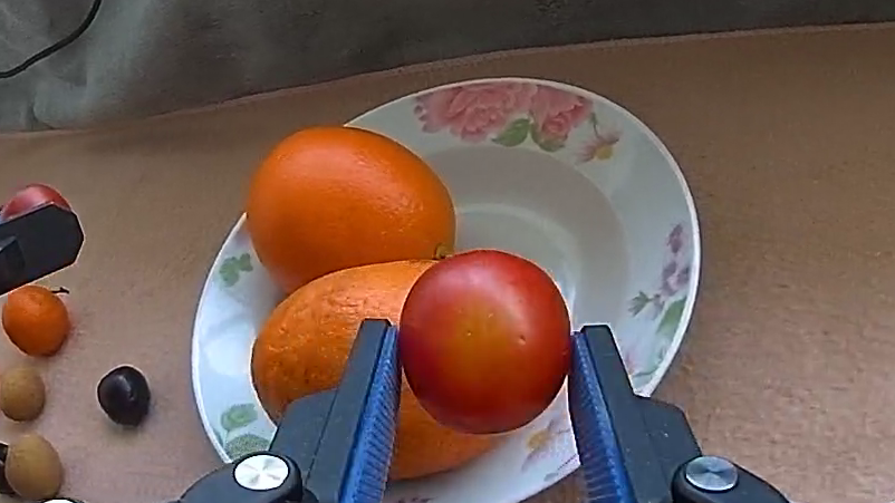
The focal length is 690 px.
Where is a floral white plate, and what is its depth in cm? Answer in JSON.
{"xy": [556, 176], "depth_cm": 25.0}
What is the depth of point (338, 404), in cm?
9.3
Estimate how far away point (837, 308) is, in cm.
19.1
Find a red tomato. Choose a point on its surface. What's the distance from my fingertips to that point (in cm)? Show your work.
Where the fingertips would meet: pixel (481, 358), depth ≈ 12.9 cm
Red tomato: pixel (487, 328), depth ≈ 10.8 cm
Forward = object depth - fingertip depth = 10.8 - 12.9 = -2.1 cm
Right of the fingertips ≈ 0.1 cm
Down from the fingertips ≈ -1.1 cm
Total distance = √(forward² + right² + down²) = √((-2.1)² + 0.1² + (-1.1)²) = 2.4 cm
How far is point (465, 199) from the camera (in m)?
0.266
